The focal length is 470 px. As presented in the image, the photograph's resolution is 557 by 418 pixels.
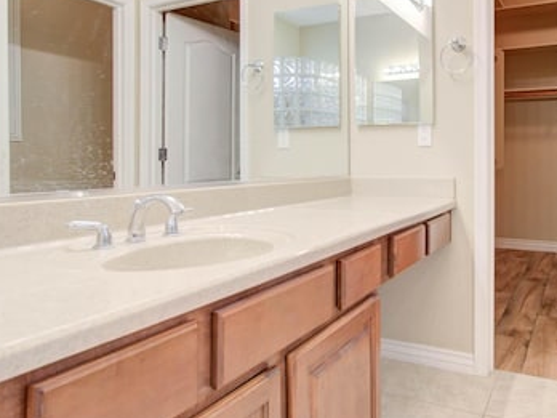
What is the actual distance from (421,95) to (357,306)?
1231 mm

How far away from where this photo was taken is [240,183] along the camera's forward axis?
1.78 meters

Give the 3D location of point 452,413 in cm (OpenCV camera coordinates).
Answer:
(68, 79, 184)

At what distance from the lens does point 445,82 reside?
81.0 inches

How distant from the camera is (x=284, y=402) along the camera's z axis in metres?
1.03

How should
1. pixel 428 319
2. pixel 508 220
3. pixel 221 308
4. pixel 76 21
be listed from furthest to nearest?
pixel 508 220 > pixel 428 319 > pixel 76 21 > pixel 221 308

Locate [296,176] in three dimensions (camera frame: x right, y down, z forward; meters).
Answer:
(0.09, -0.15, 2.08)

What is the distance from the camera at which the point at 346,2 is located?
2.31 metres

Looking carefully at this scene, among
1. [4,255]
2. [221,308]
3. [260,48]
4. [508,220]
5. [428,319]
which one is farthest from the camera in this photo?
[508,220]

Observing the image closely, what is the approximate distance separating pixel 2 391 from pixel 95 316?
0.37 ft

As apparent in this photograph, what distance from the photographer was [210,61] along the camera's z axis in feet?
5.65

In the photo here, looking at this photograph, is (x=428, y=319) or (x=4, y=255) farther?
(x=428, y=319)

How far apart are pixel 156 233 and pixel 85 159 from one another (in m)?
0.27

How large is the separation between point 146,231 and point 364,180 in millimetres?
1306

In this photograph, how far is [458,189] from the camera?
209cm

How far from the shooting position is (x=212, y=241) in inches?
50.6

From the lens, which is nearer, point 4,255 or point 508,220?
point 4,255

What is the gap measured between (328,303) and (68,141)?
2.56 ft

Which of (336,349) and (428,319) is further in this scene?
(428,319)

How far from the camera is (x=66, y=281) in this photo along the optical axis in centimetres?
84

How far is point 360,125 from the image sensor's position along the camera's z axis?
7.74 feet

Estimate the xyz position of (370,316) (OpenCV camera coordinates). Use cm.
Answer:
(27, 31, 137)

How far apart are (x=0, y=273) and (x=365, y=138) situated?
178 centimetres
